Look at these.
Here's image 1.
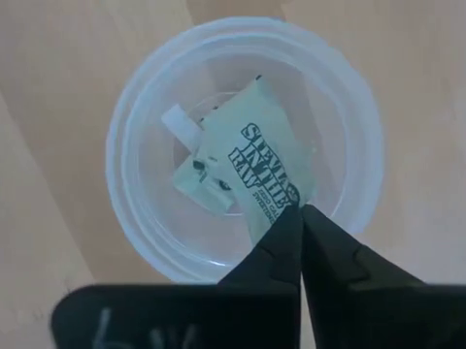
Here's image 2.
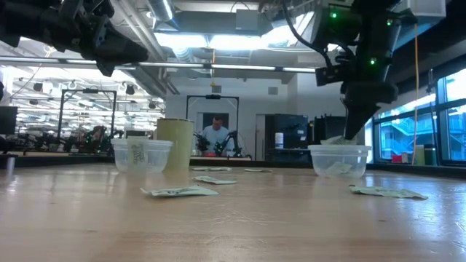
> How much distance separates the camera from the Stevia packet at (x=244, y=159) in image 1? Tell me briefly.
It's roughly 12.8 centimetres from the lens.
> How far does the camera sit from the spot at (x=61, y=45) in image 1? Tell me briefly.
Estimated at 15.0 centimetres.
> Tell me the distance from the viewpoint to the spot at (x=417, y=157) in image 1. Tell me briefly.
Roughly 18.9 centimetres.
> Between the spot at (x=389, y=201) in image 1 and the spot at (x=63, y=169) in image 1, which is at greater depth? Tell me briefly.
My answer is the spot at (x=389, y=201) in image 1.
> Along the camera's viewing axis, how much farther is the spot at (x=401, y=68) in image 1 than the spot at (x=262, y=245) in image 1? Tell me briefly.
Estimated 10.7 centimetres.
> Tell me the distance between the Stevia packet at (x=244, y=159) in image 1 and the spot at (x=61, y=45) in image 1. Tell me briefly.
Estimated: 10.0 centimetres.
